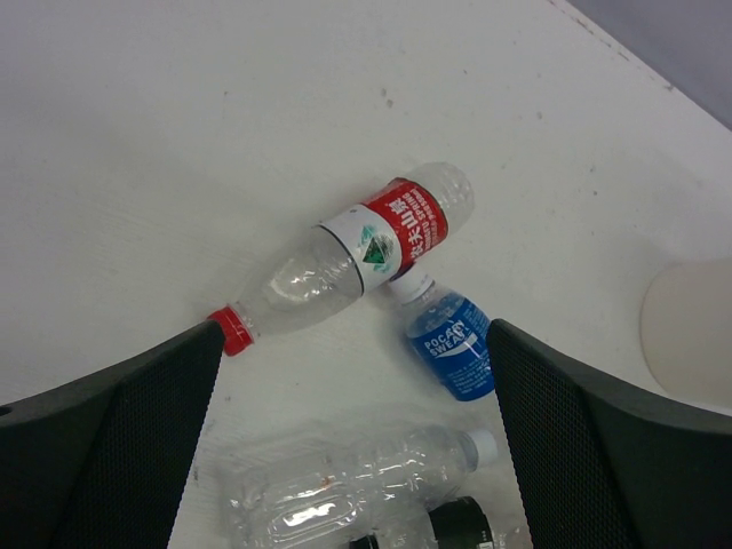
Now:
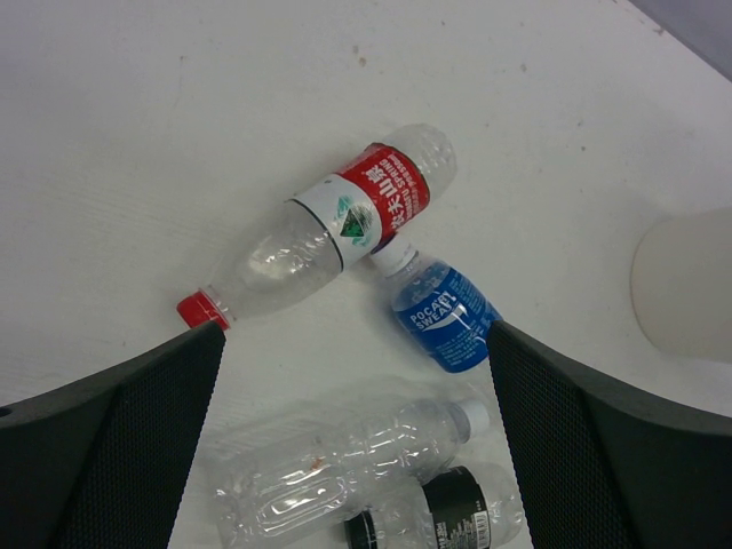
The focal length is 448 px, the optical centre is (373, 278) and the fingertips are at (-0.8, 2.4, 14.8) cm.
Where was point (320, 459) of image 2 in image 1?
[330, 478]
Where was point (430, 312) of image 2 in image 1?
[444, 340]
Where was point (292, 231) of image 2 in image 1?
[318, 255]
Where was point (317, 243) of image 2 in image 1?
[341, 267]
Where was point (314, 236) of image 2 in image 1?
[339, 261]
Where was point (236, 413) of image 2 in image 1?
[251, 428]
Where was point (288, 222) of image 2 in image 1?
[315, 246]
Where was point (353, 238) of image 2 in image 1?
[375, 264]
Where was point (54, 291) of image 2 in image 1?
[92, 299]
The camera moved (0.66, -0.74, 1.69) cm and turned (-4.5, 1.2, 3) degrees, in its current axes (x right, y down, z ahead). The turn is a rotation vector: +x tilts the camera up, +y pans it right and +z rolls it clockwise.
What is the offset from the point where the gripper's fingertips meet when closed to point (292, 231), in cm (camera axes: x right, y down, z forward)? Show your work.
Match in image 1: (318, 255)
Lens distortion: small
With the camera's turn undone = (318, 255) rotated by (4.5, -1.2, -3) degrees = (306, 223)
Parallax in x = 306 - 292 = 14 px
Pixels from centre = 306 - 373 = -67 px
Depth = (focal length * move right - pixels from centre * move ahead) / parallax = (448 * 0.66 - (-67) * 1.69) / 14 = (295.68 - (-113.23)) / 14 = 408.91 / 14 = 29.2 cm
Right of the camera = (x - centre x) * depth / focal length = (292 - 373) * 29.2 / 448 = -5.3 cm
Down from the camera = (y - centre y) * depth / focal length = (231 - 278) * 29.2 / 448 = -3.1 cm
From the fingertips = (right, down, depth) - fingertips = (-5.3, -3.1, 29.2) - (-0.8, 2.4, 14.8) = (-4.5, -5.5, 14.4) cm
Would closing now pinch that exact spot? no
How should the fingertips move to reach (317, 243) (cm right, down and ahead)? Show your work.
Match in image 1: (341, 267)
Lens distortion: small
With the camera's turn undone = (341, 267) rotated by (4.5, -1.2, -3) degrees = (330, 234)
Parallax in x = 330 - 317 = 13 px
Pixels from centre = 330 - 373 = -43 px
Depth = (focal length * move right - pixels from centre * move ahead) / parallax = (448 * 0.66 - (-43) * 1.69) / 13 = (295.68 - (-72.67)) / 13 = 368.35 / 13 = 28.3 cm
Right of the camera = (x - centre x) * depth / focal length = (317 - 373) * 28.3 / 448 = -3.5 cm
Down from the camera = (y - centre y) * depth / focal length = (243 - 278) * 28.3 / 448 = -2.2 cm
From the fingertips = (right, down, depth) - fingertips = (-3.5, -2.2, 28.3) - (-0.8, 2.4, 14.8) = (-2.7, -4.6, 13.5) cm
Would closing now pinch that exact spot? no
